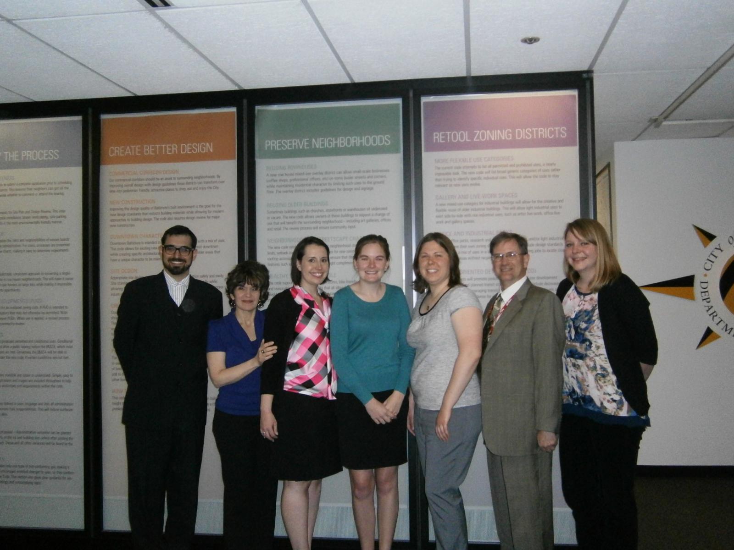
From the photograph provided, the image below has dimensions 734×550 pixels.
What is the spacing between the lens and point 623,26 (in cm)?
260

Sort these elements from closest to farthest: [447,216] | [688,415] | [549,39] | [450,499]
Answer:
[450,499] → [549,39] → [447,216] → [688,415]

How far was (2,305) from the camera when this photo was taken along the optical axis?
3.55 m

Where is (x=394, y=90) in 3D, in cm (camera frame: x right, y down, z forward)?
(17, -116, 334)

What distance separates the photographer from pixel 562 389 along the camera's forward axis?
2398mm

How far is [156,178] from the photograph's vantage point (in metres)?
3.49

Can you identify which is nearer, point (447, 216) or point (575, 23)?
point (575, 23)

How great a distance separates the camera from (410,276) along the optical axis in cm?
330

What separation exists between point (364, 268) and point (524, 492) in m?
1.20

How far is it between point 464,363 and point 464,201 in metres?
1.32

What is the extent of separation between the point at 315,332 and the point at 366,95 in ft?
5.43

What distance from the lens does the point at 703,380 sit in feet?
14.7

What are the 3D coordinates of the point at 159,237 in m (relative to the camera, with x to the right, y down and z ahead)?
(-1.34, -0.24, 3.43)

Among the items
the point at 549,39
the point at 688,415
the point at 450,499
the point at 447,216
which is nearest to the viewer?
the point at 450,499

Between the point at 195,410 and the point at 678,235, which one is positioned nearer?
the point at 195,410

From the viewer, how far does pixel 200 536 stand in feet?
10.9

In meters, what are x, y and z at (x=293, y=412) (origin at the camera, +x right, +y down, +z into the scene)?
(-0.34, 0.63, 2.43)

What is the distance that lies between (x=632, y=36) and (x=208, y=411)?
3.22 meters

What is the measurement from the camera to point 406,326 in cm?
254

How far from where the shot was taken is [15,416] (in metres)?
3.50

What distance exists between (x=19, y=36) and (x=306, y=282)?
188 centimetres

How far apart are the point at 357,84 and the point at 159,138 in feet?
4.45

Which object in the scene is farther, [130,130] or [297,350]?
[130,130]
